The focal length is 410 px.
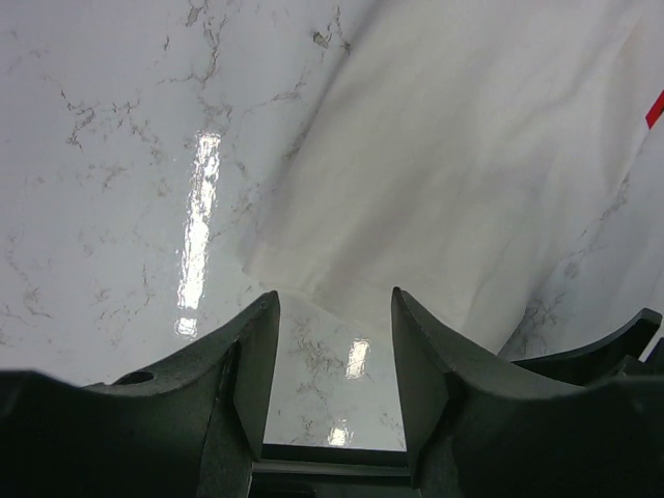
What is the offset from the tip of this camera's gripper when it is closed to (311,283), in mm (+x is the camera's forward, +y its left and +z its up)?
(127, 16, -4)

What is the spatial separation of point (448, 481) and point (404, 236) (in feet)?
0.688

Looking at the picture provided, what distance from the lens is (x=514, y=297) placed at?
30.4 centimetres

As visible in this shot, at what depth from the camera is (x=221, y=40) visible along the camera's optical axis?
231 mm

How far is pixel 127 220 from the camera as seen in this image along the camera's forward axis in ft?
0.812

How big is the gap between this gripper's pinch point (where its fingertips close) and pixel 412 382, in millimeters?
51

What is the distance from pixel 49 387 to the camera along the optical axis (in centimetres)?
3.6

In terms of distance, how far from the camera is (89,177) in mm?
238

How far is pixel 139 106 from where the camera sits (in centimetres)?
23.3

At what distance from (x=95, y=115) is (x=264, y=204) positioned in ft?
0.352

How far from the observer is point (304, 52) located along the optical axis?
23.9 centimetres

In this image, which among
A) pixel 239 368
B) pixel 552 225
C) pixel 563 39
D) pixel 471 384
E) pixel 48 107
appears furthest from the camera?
pixel 552 225

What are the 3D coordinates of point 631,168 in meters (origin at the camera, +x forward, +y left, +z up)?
(0.292, -0.213, 0.060)

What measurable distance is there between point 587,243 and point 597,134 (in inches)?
3.10

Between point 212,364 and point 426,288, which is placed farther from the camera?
point 426,288

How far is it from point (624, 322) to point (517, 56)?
227 mm

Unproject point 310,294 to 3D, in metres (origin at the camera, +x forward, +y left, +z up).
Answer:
(0.278, 0.018, -0.030)

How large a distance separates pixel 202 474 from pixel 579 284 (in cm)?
31.9

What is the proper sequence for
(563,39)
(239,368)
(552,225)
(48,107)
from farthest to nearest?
(552,225)
(563,39)
(48,107)
(239,368)

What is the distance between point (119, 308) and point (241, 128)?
0.139 m

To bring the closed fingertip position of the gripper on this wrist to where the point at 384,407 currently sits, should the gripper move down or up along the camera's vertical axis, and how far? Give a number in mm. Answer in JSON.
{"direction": "down", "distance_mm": 101}

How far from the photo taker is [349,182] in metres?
0.263

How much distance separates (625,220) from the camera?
0.302m

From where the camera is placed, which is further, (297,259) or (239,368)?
(297,259)

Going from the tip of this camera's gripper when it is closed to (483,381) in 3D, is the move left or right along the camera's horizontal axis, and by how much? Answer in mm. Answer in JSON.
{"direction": "right", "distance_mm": 27}

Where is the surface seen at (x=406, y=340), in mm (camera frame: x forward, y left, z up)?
(114, -19, -25)

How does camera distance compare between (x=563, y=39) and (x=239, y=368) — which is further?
(x=563, y=39)
